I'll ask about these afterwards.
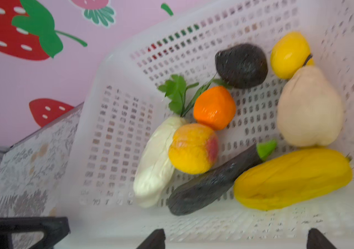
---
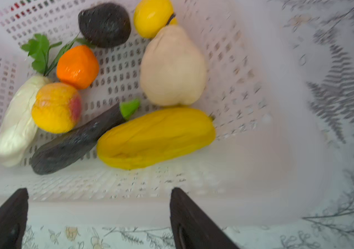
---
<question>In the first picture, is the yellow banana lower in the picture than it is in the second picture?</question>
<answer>yes</answer>
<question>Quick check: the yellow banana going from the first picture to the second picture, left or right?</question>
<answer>left</answer>
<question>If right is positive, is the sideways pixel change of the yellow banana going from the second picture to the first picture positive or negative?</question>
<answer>positive</answer>
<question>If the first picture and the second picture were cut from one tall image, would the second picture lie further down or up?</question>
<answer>down</answer>
